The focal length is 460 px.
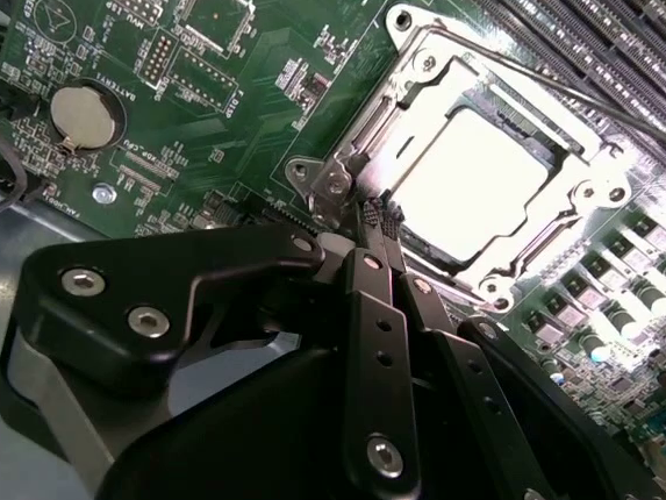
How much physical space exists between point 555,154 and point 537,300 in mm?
60

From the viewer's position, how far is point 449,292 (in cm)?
17.4

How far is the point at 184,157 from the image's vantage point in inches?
6.11

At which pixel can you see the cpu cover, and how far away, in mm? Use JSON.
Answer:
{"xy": [430, 84], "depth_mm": 136}

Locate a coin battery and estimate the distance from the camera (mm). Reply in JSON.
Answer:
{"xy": [87, 115], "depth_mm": 143}

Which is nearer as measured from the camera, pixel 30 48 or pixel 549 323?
pixel 30 48

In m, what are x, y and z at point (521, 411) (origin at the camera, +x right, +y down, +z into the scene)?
(0.042, 0.036, 0.101)

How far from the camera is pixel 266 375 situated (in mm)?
81

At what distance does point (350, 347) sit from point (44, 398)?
0.051 metres

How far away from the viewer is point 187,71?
0.142 m

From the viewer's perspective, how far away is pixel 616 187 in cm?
15.4

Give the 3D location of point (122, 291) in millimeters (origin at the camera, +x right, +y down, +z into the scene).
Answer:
(-35, 7, 75)

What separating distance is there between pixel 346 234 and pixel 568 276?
0.088 meters

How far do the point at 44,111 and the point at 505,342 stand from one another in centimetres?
15.7

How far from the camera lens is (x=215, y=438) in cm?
6.5

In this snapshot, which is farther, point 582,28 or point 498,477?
point 582,28

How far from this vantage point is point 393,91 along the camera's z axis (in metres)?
0.138

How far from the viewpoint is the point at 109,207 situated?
165 millimetres
